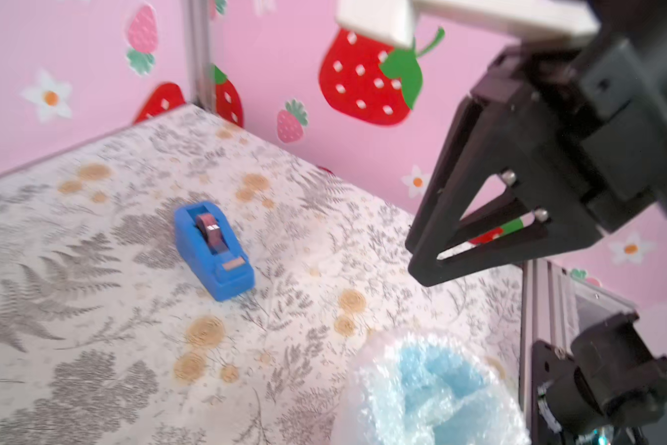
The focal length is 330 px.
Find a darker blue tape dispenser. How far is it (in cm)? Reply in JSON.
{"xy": [206, 241], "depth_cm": 37.6}
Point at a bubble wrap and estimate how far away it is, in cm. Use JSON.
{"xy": [427, 409], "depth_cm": 19.5}
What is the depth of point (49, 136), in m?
0.47
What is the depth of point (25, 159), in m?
0.45
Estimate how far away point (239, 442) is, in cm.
30.1
